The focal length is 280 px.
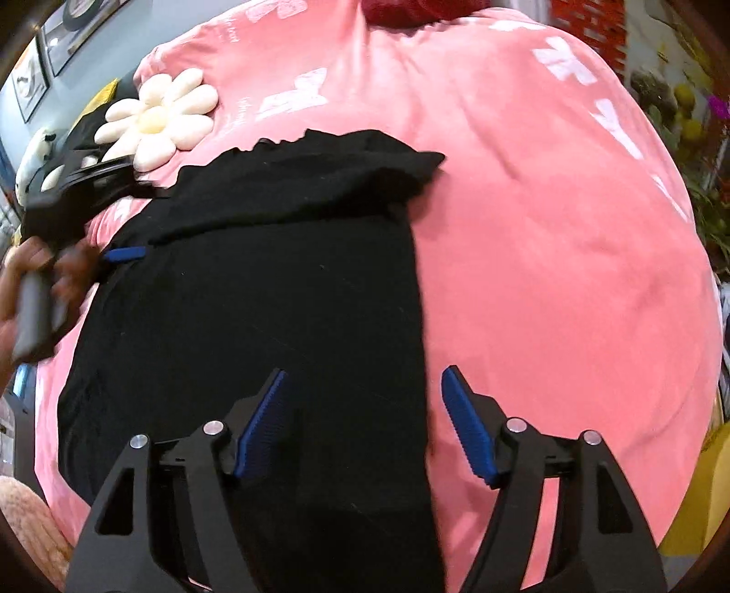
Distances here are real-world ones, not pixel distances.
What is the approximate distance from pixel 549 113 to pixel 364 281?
0.364m

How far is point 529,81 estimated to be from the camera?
283 millimetres

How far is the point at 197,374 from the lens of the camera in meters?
0.155

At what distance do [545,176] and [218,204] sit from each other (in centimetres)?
36.2

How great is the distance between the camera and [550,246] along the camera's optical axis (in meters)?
0.215

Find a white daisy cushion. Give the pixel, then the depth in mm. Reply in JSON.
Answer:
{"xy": [155, 119], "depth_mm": 633}

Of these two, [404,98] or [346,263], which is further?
[404,98]

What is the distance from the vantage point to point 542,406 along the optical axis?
13.9 centimetres

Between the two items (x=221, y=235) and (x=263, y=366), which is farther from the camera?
(x=221, y=235)

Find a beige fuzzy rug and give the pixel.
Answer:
[28, 525]

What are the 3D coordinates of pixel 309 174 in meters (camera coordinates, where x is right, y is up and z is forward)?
(-0.058, 0.126, 0.266)

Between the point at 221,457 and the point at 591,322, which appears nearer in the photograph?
the point at 221,457

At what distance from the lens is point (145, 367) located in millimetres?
162

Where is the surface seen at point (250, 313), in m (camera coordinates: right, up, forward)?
(-0.076, -0.010, 0.177)

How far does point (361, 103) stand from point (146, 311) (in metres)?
0.560

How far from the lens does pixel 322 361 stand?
0.155m

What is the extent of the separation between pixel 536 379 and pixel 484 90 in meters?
0.422

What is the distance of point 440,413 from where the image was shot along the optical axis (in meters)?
0.145

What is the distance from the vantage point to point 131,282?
221 millimetres
